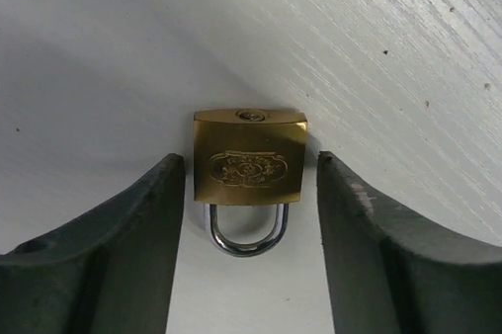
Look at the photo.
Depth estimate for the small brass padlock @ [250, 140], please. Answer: 0.138 meters
